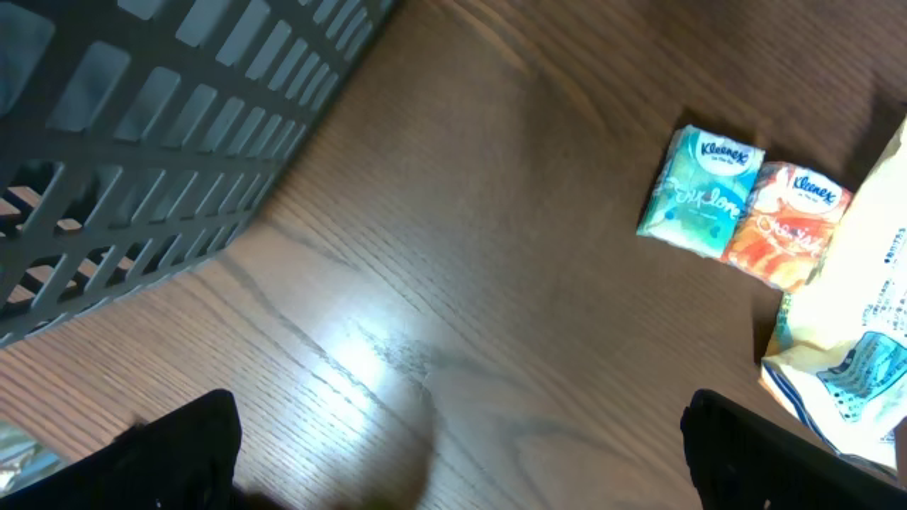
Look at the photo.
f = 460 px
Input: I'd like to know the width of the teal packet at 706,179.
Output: Roughly 2.1 inches.
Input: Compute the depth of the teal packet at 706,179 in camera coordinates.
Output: Maybe 11.3 inches.
